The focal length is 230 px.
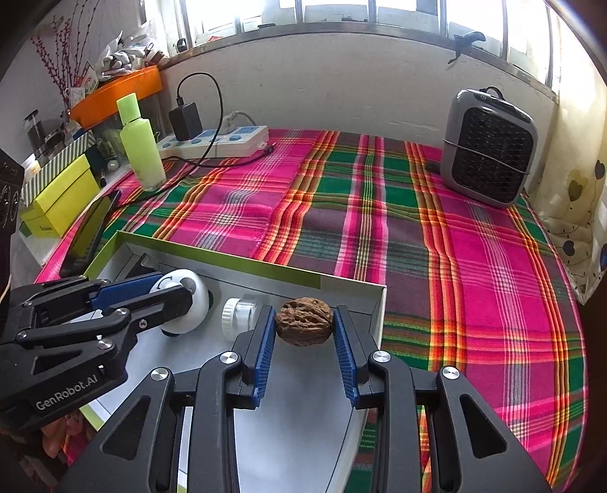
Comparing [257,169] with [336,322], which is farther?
[257,169]

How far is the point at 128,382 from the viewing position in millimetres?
117

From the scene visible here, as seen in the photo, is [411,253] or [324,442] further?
[411,253]

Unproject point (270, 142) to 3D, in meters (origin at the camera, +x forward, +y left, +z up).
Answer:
(0.352, 0.051, 0.185)

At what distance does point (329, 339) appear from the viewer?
0.452ft

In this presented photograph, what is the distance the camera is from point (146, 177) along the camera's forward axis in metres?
0.274

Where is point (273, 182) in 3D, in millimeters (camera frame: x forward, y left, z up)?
(263, 33, 84)

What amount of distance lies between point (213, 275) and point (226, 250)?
0.110 feet

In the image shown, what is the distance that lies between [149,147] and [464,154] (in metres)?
0.402

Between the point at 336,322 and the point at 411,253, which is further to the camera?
the point at 411,253

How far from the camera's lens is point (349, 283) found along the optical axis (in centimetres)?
12.7

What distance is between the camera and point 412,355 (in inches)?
4.98

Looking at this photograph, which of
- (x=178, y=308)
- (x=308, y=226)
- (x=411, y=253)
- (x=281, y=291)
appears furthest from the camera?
(x=308, y=226)

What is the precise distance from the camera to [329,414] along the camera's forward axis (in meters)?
0.108

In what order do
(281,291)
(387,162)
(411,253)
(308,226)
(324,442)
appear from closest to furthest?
(324,442) → (281,291) → (411,253) → (308,226) → (387,162)

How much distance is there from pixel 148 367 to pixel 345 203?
226mm

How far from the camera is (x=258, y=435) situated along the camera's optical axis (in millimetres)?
102

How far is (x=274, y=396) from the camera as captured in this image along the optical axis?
0.385 feet

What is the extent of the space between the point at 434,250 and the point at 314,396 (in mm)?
151

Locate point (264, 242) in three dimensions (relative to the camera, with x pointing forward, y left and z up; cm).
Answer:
(19.9, 3.2, 1.0)

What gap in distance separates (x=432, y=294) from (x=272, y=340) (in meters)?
0.122

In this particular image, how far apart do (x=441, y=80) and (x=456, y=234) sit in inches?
13.48

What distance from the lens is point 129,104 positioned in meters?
0.198
